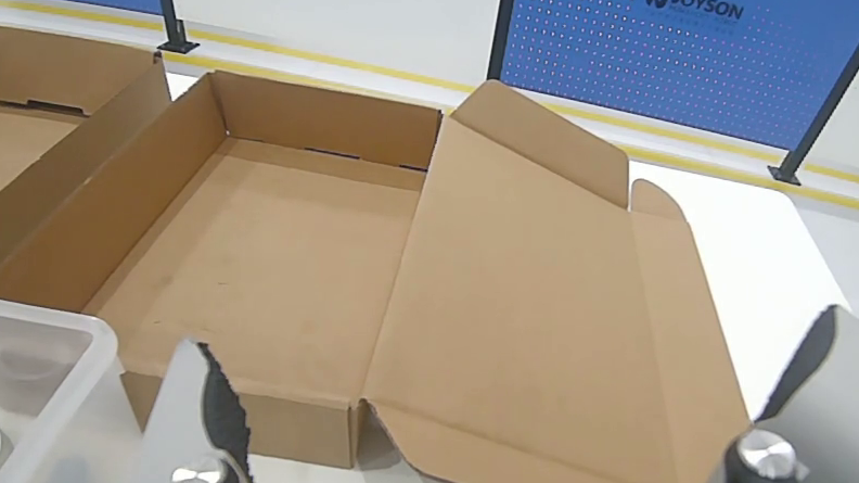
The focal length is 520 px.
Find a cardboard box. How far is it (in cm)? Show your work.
Position in the image: (471, 281)
Edges: (57, 195), (724, 345)
Size in pixels = √((724 − 57)² + (345 − 195)²) = 684 px
Actual size ≈ 48.6 cm
Distance = focal length × actual size ÷ size in pixels = 520 × 48.6 ÷ 684 = 36.9 cm
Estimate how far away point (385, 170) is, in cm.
50.2
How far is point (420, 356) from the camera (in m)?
0.287
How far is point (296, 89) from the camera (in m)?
0.465
